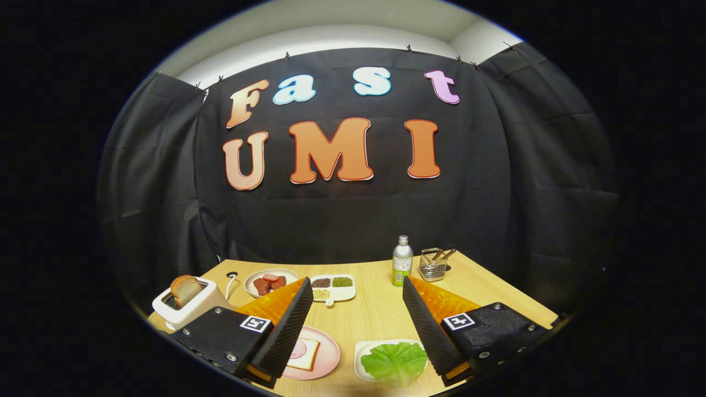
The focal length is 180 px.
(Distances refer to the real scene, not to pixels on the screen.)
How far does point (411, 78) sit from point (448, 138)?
40.4cm

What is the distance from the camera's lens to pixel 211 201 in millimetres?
796

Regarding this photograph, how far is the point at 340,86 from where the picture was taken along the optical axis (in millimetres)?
670

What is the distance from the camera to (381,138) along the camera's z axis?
71.1 cm

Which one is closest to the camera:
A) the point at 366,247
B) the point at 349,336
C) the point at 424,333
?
the point at 424,333

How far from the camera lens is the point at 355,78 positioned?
0.66m

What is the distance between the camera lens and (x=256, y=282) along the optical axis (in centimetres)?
47.4

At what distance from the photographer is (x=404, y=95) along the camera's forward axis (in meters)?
0.67

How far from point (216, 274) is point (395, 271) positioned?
26.75 inches

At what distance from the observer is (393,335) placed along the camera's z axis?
29.1cm

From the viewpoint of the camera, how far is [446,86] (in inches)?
25.45

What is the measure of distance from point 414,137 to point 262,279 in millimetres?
862

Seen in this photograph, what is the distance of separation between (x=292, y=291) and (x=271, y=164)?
0.79 meters

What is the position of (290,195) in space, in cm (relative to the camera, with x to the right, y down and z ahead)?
(-29.9, -5.4, 77.4)

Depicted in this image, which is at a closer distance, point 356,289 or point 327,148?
point 356,289

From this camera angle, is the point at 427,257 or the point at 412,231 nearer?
the point at 427,257

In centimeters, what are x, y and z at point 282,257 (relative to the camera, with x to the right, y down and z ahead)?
(-38.0, 30.1, 82.9)

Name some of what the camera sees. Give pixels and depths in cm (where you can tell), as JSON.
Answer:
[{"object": "leafy greens", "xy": [395, 363]}, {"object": "bottom bread", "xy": [308, 357]}, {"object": "tabletop", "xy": [375, 320], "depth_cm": 35.5}, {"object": "toaster", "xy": [182, 309]}, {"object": "wire basket", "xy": [433, 264]}, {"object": "small bottle", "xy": [402, 261], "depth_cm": 48.0}]
